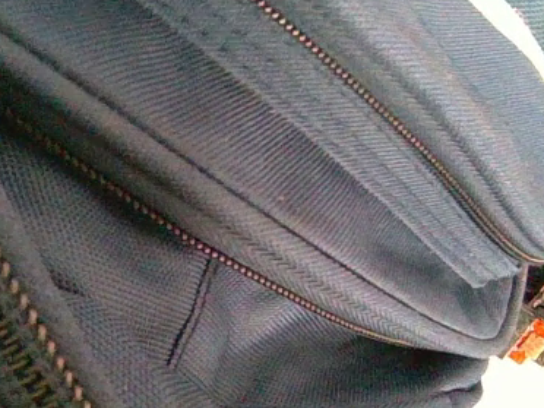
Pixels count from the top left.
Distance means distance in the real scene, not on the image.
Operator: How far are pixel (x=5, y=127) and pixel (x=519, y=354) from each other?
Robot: About 0.215 meters
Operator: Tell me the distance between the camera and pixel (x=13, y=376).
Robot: About 0.063 meters
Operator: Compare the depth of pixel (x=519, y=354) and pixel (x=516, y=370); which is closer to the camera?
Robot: Pixel (x=519, y=354)
